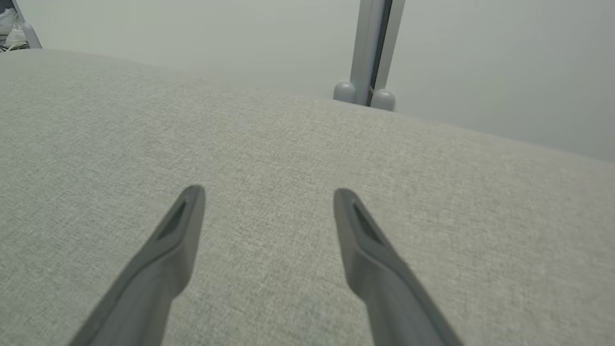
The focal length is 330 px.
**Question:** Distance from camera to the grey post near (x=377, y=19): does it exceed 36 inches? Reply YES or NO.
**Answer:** NO.

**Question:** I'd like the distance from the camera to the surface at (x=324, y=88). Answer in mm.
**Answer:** 631

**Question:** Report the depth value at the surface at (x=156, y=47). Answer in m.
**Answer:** 0.736

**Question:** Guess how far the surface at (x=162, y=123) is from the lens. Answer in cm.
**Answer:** 26.2

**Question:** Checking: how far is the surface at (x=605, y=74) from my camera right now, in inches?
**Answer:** 17.9

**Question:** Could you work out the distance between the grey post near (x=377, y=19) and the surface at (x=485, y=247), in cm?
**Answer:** 44.9

